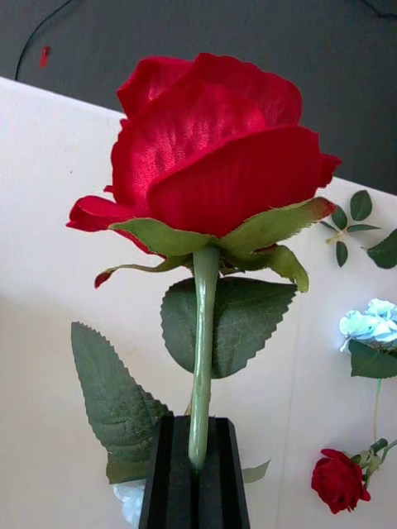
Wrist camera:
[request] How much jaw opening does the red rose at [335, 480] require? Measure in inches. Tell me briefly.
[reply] 3.0 in
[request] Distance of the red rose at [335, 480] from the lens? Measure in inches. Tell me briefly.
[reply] Looks like 19.4 in.
